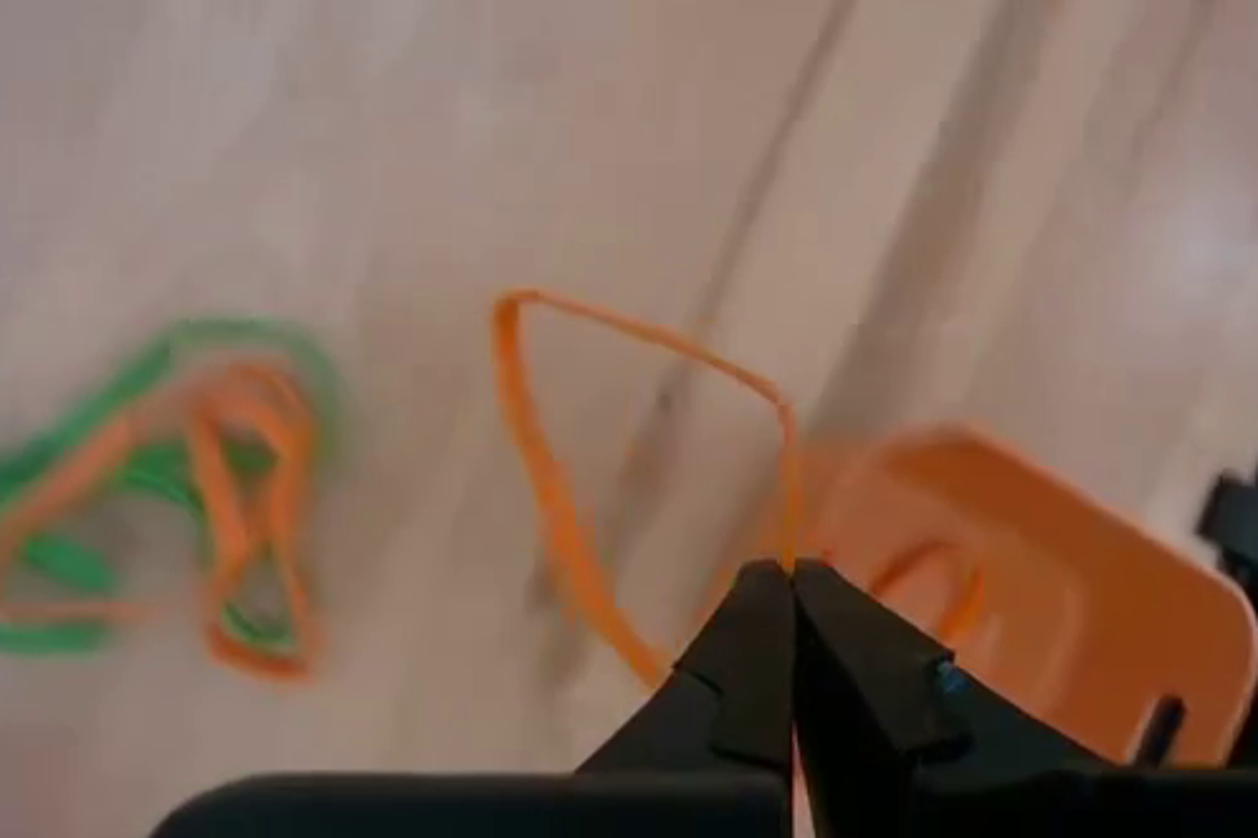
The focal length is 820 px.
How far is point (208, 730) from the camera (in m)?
0.198
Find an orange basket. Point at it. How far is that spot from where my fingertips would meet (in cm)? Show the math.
Where the fingertips would meet: pixel (779, 606), depth: about 11.0 cm
Orange basket: pixel (1077, 596), depth: about 28.0 cm
Forward = object depth - fingertip depth = 28.0 - 11.0 = 17.0 cm
Right of the fingertips: about 11.8 cm
Down from the fingertips: about 2.7 cm
Total distance = sqrt(forward^2 + right^2 + down^2) = sqrt(17.0^2 + 11.8^2 + 2.7^2) = 20.9 cm
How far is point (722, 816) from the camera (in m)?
0.035
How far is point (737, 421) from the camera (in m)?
0.235
